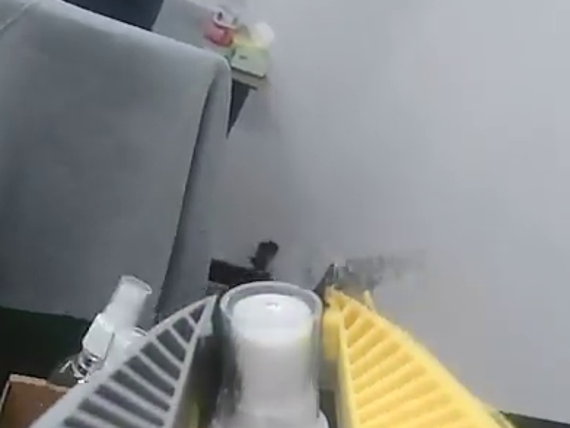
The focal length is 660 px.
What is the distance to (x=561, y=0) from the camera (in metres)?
1.18

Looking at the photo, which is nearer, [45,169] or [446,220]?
[45,169]

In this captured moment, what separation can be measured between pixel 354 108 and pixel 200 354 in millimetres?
1661

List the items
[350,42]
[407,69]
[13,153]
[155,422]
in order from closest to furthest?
[155,422], [13,153], [407,69], [350,42]

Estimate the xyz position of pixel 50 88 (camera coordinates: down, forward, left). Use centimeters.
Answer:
(-13.2, 69.6, 24.4)

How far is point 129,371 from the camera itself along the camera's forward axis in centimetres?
10.7

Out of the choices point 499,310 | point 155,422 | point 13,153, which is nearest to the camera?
point 155,422

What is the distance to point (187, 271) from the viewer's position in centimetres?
84.0

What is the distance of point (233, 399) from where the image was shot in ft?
0.41

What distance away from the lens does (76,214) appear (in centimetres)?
74.8

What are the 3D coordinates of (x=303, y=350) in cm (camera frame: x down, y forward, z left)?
(2.5, 12.3, -0.4)

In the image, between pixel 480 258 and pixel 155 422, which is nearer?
pixel 155 422

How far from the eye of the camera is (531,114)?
1.18 m

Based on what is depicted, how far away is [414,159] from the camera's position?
1451 millimetres

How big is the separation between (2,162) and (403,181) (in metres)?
0.94

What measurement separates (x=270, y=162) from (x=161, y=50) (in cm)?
138.7

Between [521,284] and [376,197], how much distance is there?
50.6 centimetres

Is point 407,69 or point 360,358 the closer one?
point 360,358

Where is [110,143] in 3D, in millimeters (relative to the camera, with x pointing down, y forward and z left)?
(-78, 730, 191)

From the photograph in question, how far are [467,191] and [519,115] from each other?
174mm

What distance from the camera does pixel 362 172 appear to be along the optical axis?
1629 mm

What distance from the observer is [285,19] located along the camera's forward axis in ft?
7.50

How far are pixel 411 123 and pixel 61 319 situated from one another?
1.09 meters
